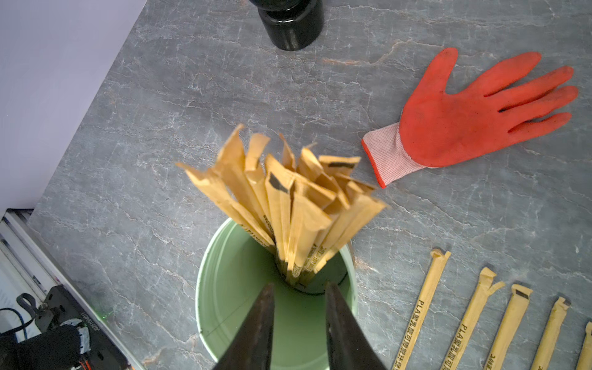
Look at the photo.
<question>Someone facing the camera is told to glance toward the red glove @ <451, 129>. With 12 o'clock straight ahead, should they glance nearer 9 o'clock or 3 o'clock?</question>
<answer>9 o'clock</answer>
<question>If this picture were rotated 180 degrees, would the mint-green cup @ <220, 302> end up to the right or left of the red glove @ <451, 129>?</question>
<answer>right</answer>
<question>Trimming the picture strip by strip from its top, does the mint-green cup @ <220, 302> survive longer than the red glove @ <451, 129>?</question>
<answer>yes</answer>
